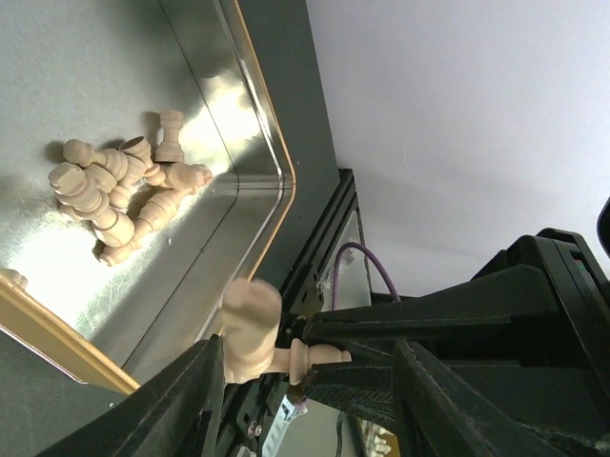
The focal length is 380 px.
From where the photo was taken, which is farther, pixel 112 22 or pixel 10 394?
pixel 112 22

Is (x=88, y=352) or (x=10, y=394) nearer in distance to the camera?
(x=88, y=352)

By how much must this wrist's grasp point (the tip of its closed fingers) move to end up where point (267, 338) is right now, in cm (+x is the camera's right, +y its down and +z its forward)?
(-1.3, 0.0, 2.0)

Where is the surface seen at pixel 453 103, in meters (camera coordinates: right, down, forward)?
(0.192, -0.168, 0.487)

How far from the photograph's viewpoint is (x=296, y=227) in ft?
1.418

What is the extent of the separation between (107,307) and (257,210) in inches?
4.89

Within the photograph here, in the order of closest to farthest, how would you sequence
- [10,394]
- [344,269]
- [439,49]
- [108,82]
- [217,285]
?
[10,394] < [108,82] < [217,285] < [439,49] < [344,269]

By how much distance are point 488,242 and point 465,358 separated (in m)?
0.522

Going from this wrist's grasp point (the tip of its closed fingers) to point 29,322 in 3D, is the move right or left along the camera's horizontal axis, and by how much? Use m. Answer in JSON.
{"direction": "left", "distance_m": 0.103}

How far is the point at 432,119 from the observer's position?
0.509m

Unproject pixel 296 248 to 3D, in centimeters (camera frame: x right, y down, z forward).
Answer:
(-1.1, 1.9, 43.4)

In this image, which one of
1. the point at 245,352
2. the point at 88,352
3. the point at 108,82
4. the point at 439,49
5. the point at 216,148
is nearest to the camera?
the point at 245,352

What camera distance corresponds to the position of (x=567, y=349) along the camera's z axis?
0.111 m

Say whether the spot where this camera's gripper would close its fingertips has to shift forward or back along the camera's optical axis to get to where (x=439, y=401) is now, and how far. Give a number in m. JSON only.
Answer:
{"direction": "back", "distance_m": 0.033}

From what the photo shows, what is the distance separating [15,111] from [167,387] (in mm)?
158

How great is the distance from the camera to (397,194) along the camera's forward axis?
0.601 meters

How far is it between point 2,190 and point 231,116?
15.2 cm

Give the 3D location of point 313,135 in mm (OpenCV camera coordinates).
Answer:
(8, -119, 464)

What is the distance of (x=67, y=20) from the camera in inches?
6.96

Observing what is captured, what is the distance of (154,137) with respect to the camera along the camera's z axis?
229 mm

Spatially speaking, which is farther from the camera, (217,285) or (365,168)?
(365,168)

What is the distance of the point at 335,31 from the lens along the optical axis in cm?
47.7

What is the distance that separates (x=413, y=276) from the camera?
0.704 metres

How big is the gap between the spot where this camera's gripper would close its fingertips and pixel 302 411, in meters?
0.397

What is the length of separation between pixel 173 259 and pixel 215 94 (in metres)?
0.118

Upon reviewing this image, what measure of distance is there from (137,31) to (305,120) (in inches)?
9.74

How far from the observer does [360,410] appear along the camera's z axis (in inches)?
4.80
